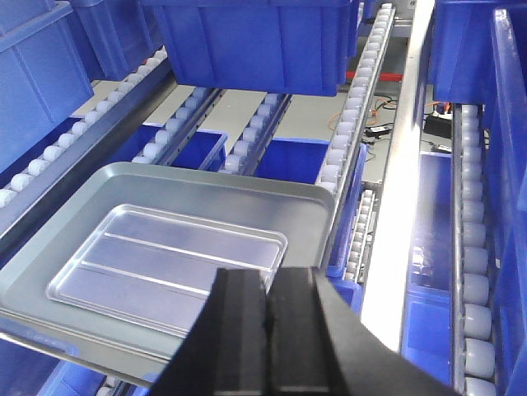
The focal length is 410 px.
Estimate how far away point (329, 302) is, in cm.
9.6
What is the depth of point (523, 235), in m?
0.260
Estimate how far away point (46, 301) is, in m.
0.421
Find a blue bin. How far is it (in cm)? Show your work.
Location: (273, 45)
Endpoints: (166, 47), (349, 47)
Apparent span = 349 − 166 = 183 px
True span ≈ 32.0 cm
Depth = focal length × true span / apparent span = 410 × 32.0 / 183 = 71.7 cm
